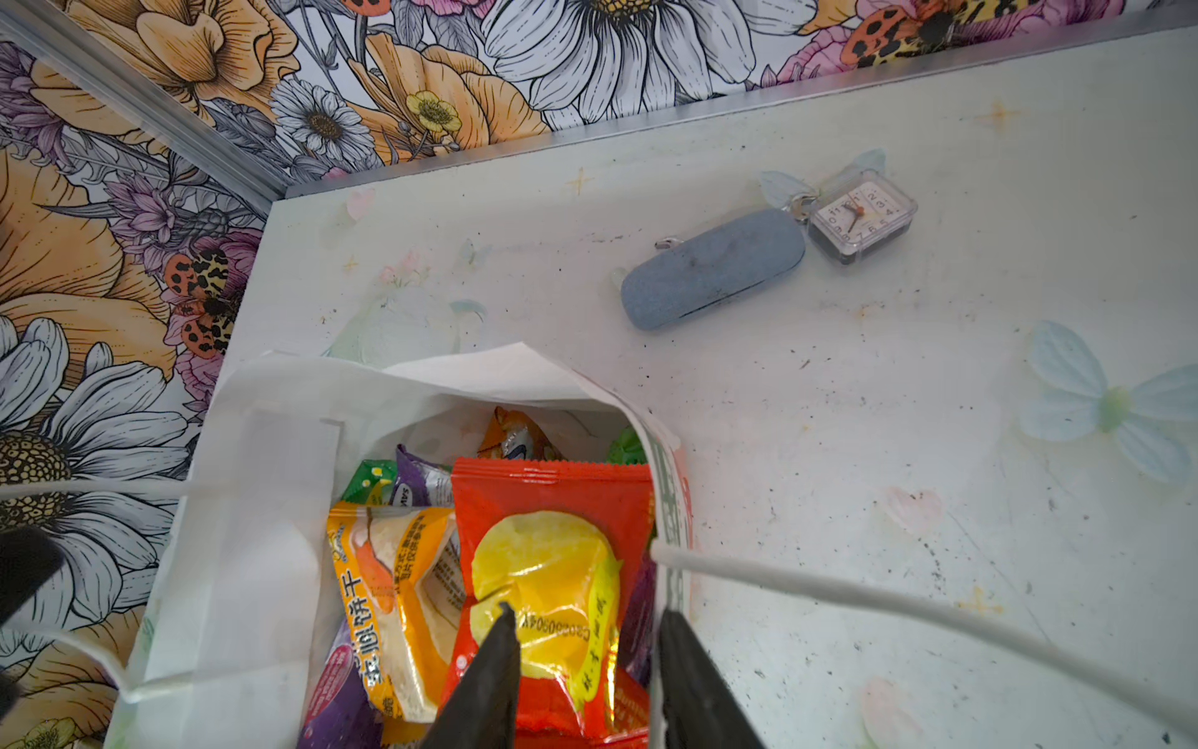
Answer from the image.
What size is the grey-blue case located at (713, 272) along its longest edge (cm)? roughly 15.9 centimeters
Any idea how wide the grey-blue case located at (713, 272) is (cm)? roughly 6.0 centimeters
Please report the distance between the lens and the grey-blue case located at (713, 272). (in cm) roughly 35.8 centimeters
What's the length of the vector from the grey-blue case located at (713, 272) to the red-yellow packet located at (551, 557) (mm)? roughly 288 millimeters
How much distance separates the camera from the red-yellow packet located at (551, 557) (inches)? roughly 5.7 inches
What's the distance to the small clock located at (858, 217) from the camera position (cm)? roughly 34.3 centimeters
